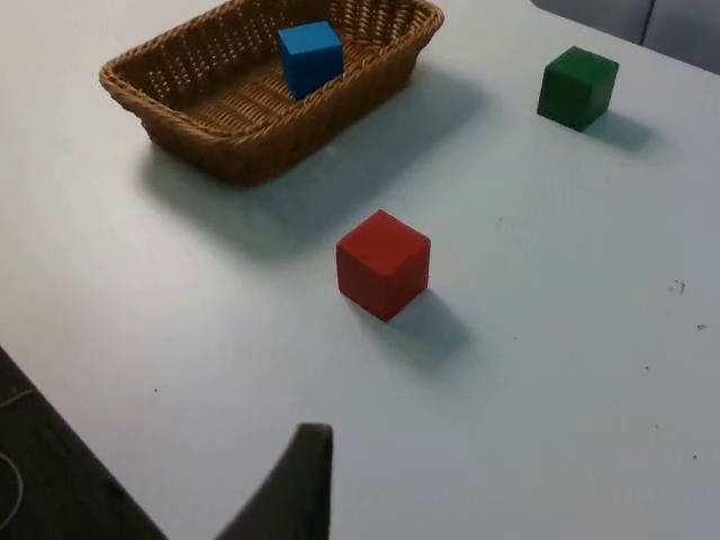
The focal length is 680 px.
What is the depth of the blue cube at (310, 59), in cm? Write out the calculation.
Real size ≈ 5.7 cm
Endpoints: (283, 65), (342, 54)
Size in pixels = √((342 − 283)² + (65 − 54)²) = 60 px
Depth = focal length × real size / size in pixels = 680 × 5.7 / 60 = 64.6 cm
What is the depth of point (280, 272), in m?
0.535
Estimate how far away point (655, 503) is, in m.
0.403
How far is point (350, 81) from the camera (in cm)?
59.4
